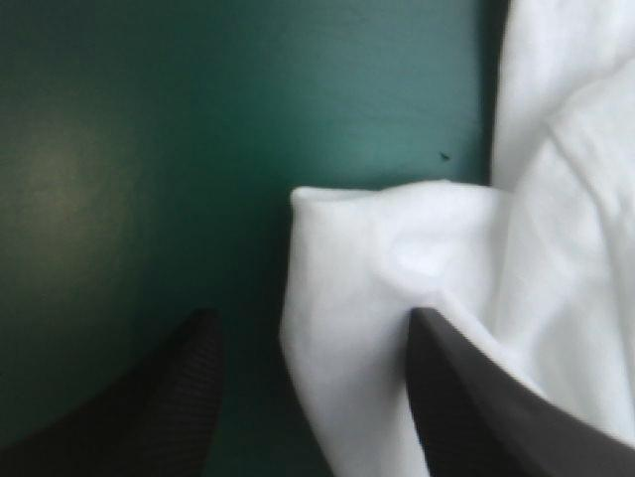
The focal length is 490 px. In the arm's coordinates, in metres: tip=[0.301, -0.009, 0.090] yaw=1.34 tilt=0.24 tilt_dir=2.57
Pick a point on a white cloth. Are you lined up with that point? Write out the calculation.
White cloth: pixel (526, 265)
Going straight down, the gripper lands at: (320, 343)
Offset right in the picture ≈ 0.053 m
Offset up in the picture ≈ 0.016 m
Picture right, in the arm's axes = (cos(yaw), sin(yaw)) = (cos(1.34), sin(1.34)) = (0.229, 0.973)
Picture up, in the arm's axes = (-sin(yaw), cos(yaw)) = (-0.973, 0.229)
Move = offset right * picture right + offset up * picture up = 0.053 * (0.229, 0.973) + 0.016 * (-0.973, 0.229) = (-0.003, 0.055) m
Target = tip + move = (0.301, -0.009) + (-0.003, 0.055) = (0.298, 0.046) m
Distance to move = sqrt((-0.003)^2 + 0.055^2) = 0.055 m
Lined up (within 0.02 m)? 0.055 >= 0.02, so no
